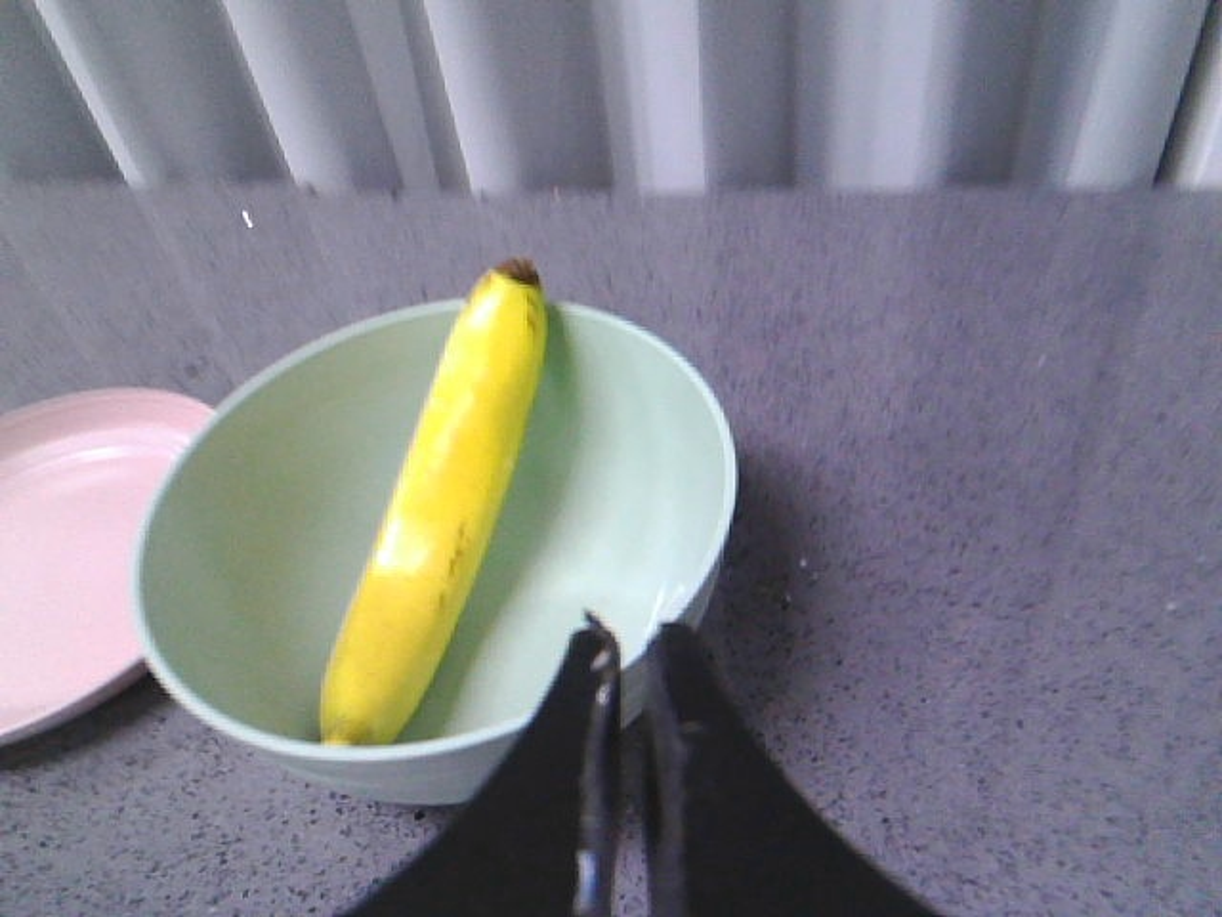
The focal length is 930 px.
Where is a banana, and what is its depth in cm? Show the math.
Location: (455, 472)
Opposite edges: (393, 489), (493, 526)
Span in pixels = sqrt((493 - 393)**2 + (526 - 489)**2) = 107 px
True span ~ 4.0 cm
Depth = focal length * true span / span in pixels = 930 * 4.0 / 107 = 34.8 cm
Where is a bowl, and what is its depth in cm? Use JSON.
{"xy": [260, 526], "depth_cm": 35.5}
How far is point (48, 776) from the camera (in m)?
0.352
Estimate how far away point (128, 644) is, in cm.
38.6
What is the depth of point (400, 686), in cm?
31.7
